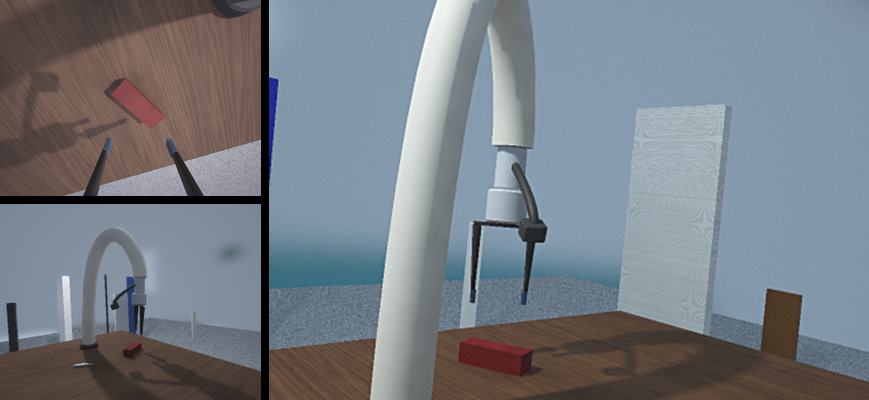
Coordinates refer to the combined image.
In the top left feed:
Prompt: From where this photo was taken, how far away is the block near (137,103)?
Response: 177 millimetres

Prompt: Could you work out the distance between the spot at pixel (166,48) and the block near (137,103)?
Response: 110 millimetres

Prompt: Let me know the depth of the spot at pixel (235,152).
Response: 1253 millimetres

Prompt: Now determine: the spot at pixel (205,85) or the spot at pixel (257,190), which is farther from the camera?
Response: the spot at pixel (257,190)

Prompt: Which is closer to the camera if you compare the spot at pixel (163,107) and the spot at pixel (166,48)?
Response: the spot at pixel (166,48)

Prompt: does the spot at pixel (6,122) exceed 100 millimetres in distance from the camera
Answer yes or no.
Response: yes

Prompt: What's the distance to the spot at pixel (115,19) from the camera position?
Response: 163 millimetres

